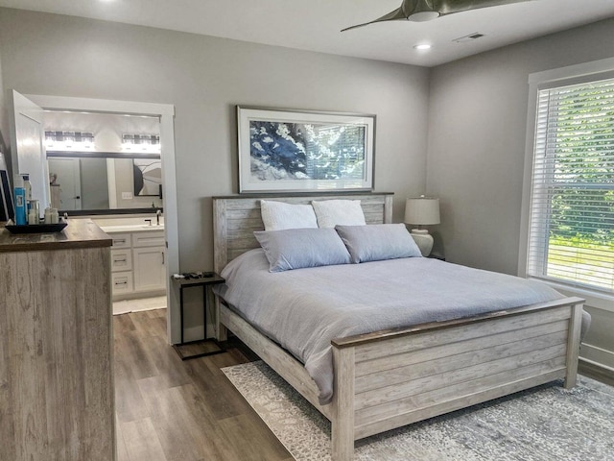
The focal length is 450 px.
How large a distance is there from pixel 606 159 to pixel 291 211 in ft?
8.50

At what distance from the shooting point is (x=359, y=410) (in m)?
2.40

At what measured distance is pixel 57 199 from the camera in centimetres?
535

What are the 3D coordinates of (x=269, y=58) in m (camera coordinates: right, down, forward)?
(-0.35, -1.61, 4.21)

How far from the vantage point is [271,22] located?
3.59 meters

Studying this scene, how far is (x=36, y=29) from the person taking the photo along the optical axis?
3.36 m

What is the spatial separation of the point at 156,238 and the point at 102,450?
3.85m

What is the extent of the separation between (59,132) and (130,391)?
3.55 meters

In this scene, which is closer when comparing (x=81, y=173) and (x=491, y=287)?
(x=491, y=287)

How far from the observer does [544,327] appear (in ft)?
10.0

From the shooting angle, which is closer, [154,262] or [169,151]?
[169,151]

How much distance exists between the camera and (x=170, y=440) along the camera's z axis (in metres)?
2.59

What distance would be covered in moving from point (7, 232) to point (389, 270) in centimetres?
263

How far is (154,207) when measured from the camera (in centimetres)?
589

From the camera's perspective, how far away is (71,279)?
1760mm

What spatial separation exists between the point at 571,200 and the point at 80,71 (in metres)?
4.10

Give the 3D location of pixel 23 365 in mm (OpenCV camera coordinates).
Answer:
(-1078, 513, 1717)

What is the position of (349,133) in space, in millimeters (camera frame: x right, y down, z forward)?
(445, -1006, 4707)

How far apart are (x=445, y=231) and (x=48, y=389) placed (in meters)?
4.18

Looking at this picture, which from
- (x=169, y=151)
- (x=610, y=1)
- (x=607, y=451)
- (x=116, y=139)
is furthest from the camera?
(x=116, y=139)

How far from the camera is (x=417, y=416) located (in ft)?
8.54

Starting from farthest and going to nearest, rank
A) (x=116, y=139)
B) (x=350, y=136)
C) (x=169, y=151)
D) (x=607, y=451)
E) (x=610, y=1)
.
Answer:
(x=116, y=139)
(x=350, y=136)
(x=169, y=151)
(x=610, y=1)
(x=607, y=451)
